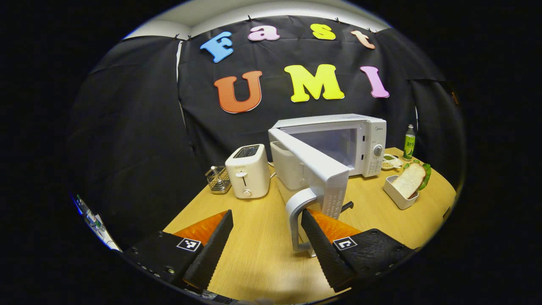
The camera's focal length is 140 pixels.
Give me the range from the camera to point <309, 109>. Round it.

76 centimetres

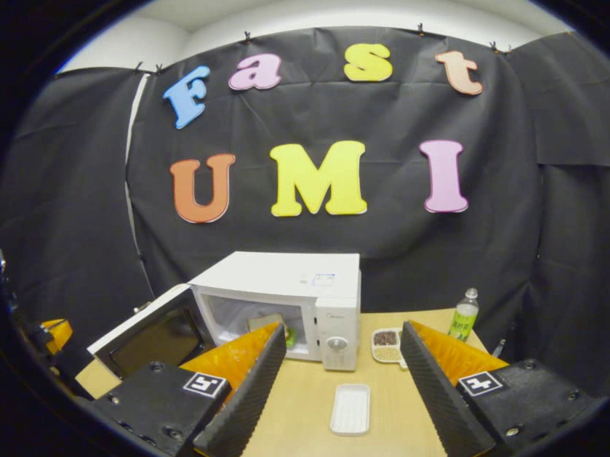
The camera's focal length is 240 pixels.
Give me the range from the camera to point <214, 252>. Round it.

92 centimetres

